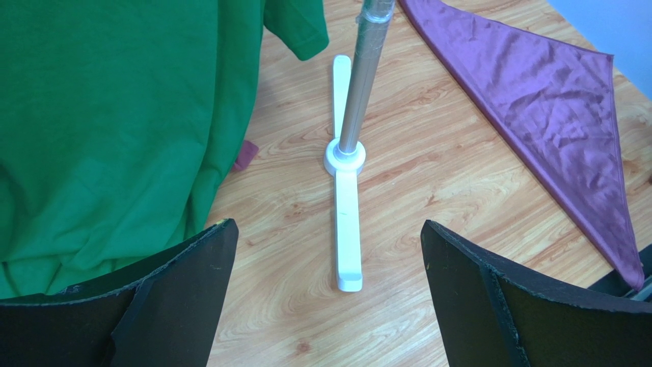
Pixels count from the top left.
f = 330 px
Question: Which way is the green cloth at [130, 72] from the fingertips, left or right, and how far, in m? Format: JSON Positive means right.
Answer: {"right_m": -0.173}

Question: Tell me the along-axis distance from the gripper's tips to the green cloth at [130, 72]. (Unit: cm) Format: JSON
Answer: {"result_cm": 17.2}

